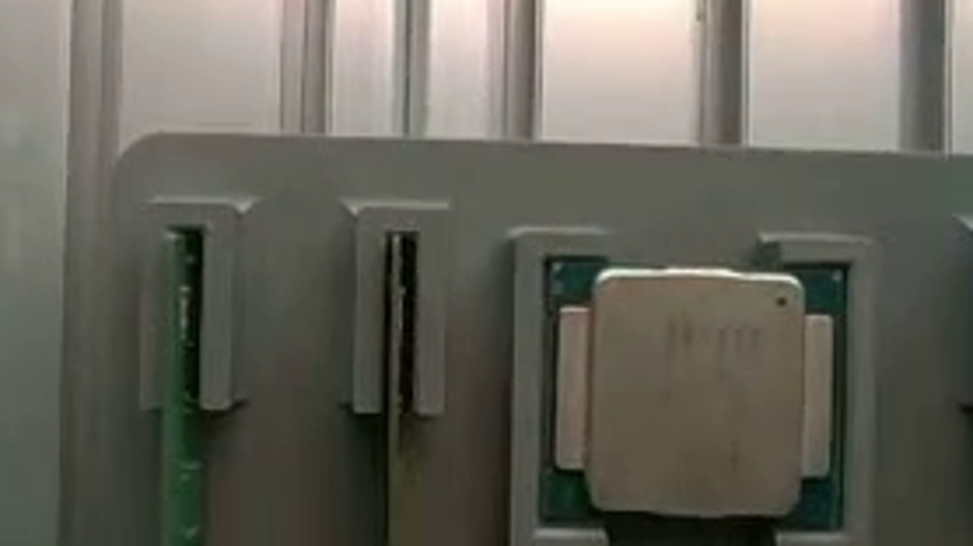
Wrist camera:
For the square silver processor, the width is 4 cm.
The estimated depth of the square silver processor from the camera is 24 cm.
